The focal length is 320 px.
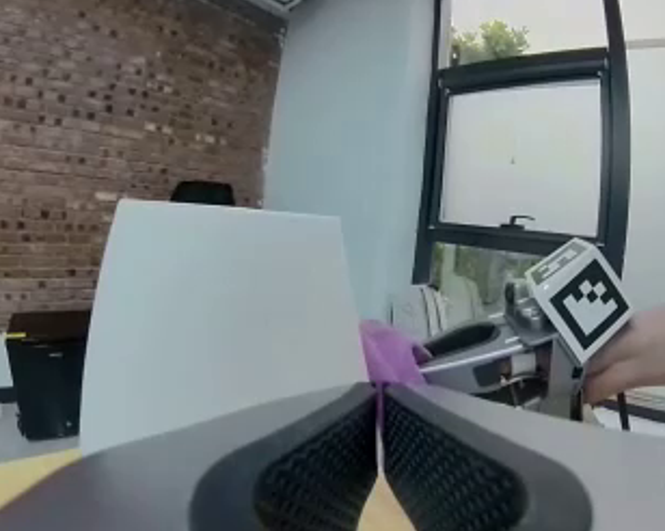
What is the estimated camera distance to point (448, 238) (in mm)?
1550

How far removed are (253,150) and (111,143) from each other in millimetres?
880

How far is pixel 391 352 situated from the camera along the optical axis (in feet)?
0.90

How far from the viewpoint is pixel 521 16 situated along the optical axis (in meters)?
1.17

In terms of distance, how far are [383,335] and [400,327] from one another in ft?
4.05

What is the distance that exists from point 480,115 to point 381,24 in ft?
2.42

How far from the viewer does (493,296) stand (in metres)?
1.49

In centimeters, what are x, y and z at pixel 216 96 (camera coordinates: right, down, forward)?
(-73.6, -102.4, 182.1)

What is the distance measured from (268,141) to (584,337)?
87.81 inches

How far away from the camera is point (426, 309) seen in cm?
142.2

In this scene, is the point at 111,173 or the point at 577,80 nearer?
the point at 577,80

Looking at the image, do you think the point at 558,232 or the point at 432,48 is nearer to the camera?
the point at 558,232

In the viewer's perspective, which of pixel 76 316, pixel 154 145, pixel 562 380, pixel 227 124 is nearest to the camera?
pixel 562 380

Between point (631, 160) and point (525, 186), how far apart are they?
0.47 metres

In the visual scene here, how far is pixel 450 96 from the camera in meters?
1.48

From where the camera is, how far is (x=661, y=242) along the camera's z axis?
887 millimetres

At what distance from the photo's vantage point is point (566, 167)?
3.730 feet

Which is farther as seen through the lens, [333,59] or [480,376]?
[333,59]

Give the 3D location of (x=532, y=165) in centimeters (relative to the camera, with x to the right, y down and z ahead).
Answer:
(88.4, -43.4, 124.3)

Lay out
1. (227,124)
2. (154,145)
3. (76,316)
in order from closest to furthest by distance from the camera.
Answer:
(76,316) < (154,145) < (227,124)

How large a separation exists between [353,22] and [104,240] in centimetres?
184.1

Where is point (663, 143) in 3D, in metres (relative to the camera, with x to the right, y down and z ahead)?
(1.270, -0.435, 0.830)

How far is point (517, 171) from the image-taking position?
4.252ft
